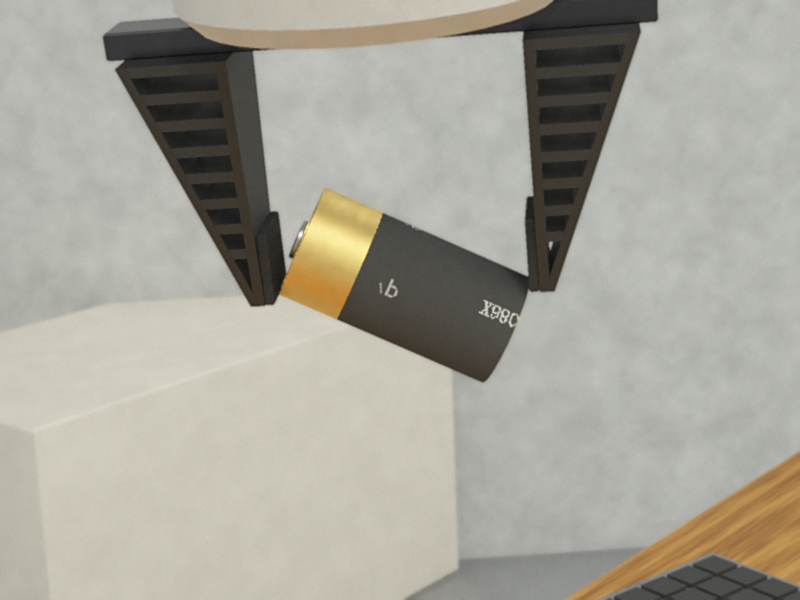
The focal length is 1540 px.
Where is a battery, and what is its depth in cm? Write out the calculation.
Pixel: (405, 286)
Endpoints: (296, 238), (512, 333)
Apparent size = sqrt((512 - 296)^2 + (333 - 238)^2) = 236 px
Actual size: about 5.1 cm
Distance from the camera = focal length * actual size / apparent size = 1540 * 5.1 / 236 = 33.3 cm
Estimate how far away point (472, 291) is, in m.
0.332
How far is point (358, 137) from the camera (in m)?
2.567
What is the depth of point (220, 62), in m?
0.314
